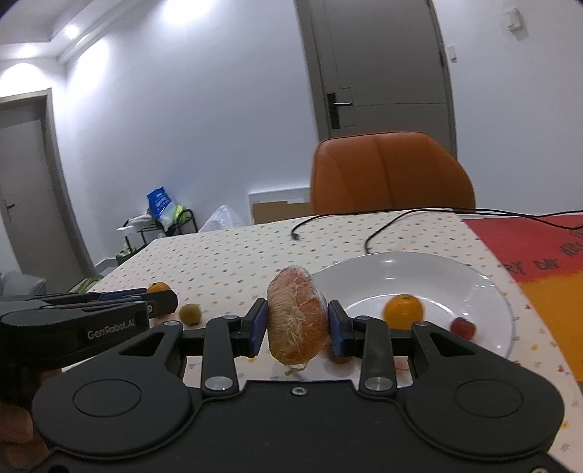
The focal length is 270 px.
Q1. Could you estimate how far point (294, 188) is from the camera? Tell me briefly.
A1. About 176 centimetres.

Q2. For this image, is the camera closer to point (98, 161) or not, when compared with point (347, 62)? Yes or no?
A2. No.

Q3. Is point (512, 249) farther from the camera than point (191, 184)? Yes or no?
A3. No.

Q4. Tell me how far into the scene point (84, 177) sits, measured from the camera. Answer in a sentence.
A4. Point (84, 177) sits about 201 centimetres away.

